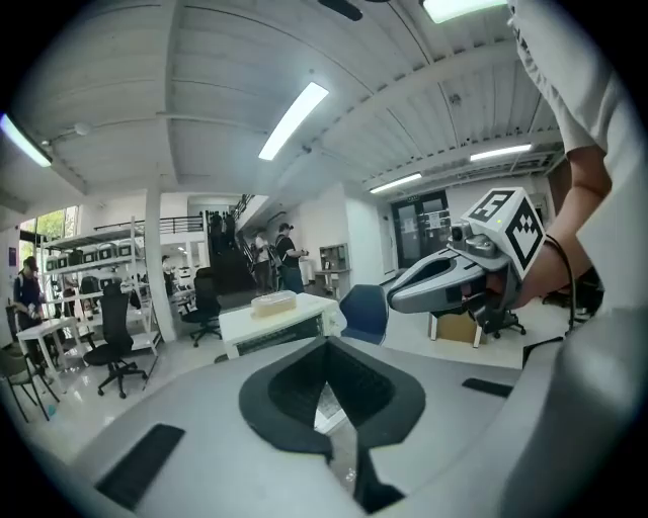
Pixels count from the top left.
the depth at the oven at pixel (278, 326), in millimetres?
That's 469 mm.
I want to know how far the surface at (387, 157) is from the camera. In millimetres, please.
2666 mm, roughly.
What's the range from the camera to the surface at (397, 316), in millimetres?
It's 2288 mm away.
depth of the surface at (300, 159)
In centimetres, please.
The camera is 249.7 cm from the surface at (300, 159).
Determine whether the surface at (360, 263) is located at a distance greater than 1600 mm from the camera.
Yes
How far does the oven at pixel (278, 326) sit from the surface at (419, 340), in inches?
~72.9 in
